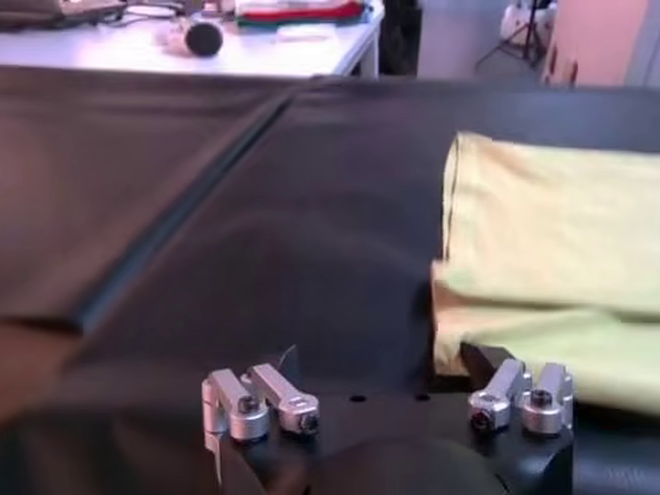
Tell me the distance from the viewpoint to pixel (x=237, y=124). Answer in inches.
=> Roughly 21.9in.
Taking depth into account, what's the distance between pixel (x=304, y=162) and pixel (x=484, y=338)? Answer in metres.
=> Estimated: 0.278m.
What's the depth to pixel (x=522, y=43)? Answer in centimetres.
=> Around 322.3cm.
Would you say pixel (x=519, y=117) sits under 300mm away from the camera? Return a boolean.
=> false
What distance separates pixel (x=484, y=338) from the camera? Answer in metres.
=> About 0.270m from the camera.
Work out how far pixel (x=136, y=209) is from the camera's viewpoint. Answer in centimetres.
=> 42.2cm from the camera.
